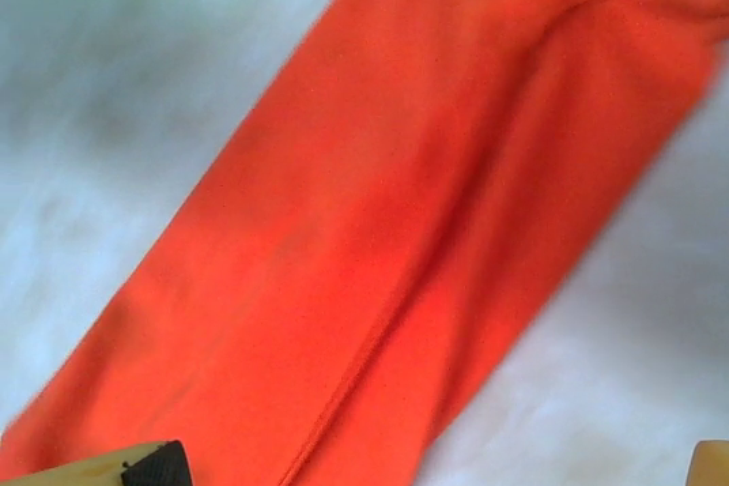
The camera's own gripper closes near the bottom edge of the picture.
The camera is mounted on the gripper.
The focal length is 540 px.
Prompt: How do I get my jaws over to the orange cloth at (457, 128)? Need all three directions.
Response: right by 9mm, then up by 29mm, then forward by 151mm

